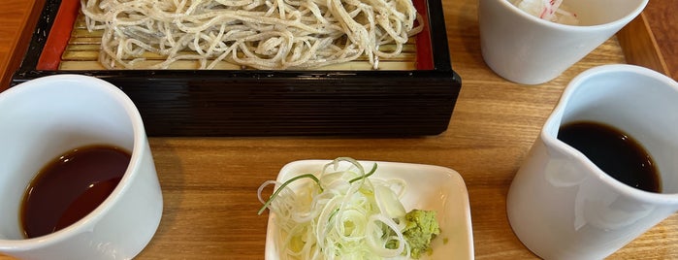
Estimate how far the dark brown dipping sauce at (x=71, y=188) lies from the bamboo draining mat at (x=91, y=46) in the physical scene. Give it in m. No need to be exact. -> 0.08
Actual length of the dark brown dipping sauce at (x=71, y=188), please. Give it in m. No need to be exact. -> 0.06
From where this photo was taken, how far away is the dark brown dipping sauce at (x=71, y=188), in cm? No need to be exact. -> 38
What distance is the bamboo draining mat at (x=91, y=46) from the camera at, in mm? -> 425
